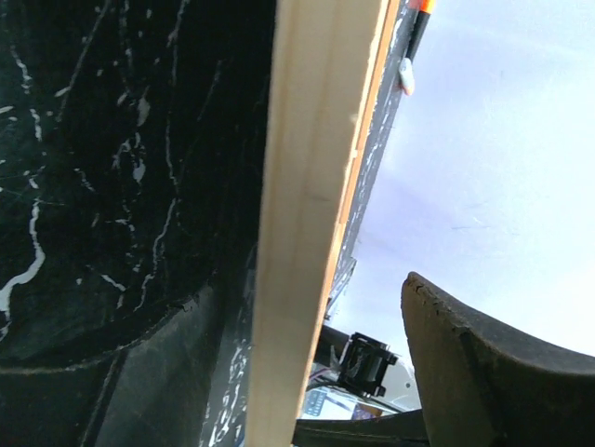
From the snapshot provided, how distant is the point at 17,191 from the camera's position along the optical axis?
0.109 metres

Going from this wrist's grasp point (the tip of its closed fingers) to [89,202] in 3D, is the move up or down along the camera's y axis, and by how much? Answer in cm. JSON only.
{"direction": "up", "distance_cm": 2.6}

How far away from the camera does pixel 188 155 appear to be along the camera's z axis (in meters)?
0.175

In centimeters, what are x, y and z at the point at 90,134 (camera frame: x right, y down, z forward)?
(-6.2, -2.7, 12.4)

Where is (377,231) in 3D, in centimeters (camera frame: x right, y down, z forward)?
(17.4, 1.7, 85.9)

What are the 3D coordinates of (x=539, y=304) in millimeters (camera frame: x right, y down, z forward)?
(480, 161, 765)

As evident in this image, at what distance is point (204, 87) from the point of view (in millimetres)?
170

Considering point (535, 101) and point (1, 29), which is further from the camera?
point (535, 101)

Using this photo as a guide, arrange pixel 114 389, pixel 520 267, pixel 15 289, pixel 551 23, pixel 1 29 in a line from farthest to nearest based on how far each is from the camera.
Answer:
1. pixel 520 267
2. pixel 551 23
3. pixel 15 289
4. pixel 1 29
5. pixel 114 389

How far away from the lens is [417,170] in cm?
79.4

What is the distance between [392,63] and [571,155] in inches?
15.83

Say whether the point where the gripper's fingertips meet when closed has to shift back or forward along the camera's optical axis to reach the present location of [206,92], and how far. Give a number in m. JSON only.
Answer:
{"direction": "forward", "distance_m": 0.023}

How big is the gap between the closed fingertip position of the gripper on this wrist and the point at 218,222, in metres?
0.092

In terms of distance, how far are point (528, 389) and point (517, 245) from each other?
801 millimetres

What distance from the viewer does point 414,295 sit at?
125mm

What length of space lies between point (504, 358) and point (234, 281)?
224 millimetres

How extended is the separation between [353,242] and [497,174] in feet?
1.010

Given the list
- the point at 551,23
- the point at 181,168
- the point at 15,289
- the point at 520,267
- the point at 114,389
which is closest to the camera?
the point at 114,389

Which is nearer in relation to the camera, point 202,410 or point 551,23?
point 202,410

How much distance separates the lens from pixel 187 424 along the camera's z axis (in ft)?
0.349

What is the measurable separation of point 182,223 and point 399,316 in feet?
2.569

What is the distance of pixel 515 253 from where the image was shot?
0.760 metres

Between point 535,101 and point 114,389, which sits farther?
point 535,101

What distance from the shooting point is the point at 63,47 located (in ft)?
0.351

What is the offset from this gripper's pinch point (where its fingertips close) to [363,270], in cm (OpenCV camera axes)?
(14.4, 8.6, 74.7)

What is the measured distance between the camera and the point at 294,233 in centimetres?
11.1

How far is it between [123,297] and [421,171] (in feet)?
2.343
